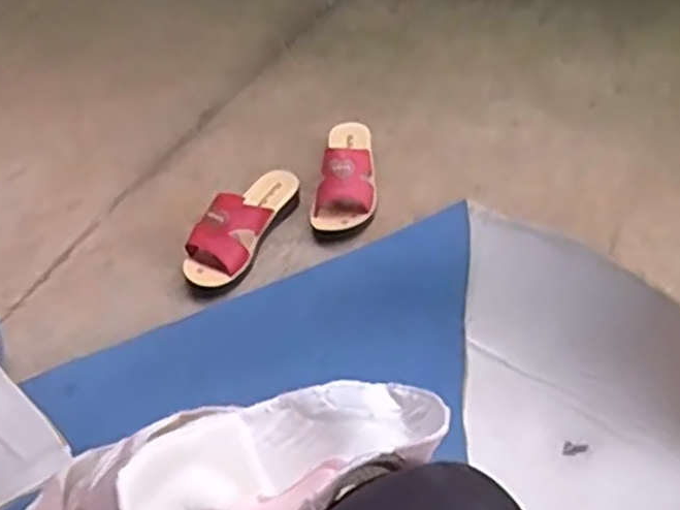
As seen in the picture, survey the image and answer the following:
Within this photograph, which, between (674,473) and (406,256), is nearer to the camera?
(674,473)

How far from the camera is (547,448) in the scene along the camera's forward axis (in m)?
0.850

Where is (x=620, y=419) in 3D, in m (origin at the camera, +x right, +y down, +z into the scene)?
(0.297, 0.174, 0.849)

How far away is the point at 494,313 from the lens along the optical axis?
3.053ft

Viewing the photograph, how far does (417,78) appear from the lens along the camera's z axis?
132.0cm

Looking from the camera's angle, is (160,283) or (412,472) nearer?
(412,472)

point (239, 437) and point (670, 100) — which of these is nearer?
point (239, 437)

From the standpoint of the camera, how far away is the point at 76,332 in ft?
3.299

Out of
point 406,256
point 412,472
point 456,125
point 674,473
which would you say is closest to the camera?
point 412,472

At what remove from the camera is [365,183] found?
108.3cm

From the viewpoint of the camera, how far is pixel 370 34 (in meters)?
1.425

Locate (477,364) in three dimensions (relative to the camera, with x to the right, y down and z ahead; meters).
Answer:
(0.157, 0.126, 0.914)

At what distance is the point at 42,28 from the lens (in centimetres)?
142.0

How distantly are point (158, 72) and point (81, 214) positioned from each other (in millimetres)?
367

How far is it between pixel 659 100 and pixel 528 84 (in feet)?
0.669

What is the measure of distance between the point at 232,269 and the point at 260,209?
10.2cm

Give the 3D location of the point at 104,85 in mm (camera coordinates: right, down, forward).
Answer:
(-399, -288, 1349)

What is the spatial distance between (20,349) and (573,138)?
82.0 cm

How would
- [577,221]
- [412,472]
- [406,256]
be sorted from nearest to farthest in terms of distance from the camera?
[412,472], [406,256], [577,221]

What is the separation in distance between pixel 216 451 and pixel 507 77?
0.913 metres

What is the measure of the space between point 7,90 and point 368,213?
70.2 cm

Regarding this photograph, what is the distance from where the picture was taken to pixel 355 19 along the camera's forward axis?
4.812 feet

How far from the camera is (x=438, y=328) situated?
0.936m
